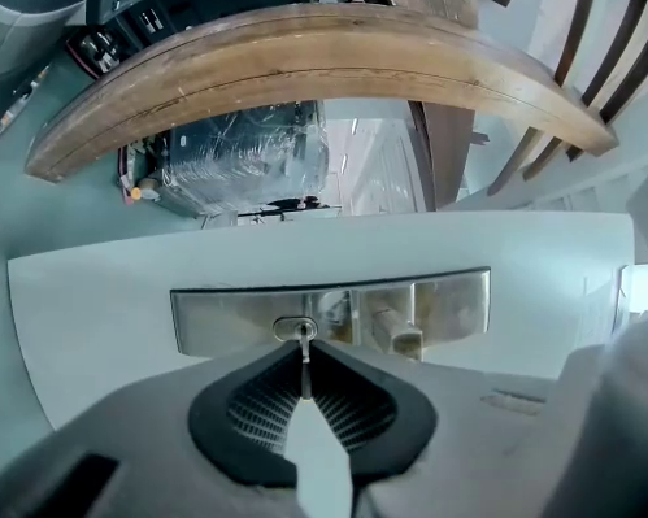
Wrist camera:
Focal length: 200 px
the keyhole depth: 154 mm
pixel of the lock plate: 230,320
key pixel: 304,368
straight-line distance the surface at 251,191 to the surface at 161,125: 712 mm
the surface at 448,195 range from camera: 1324 mm
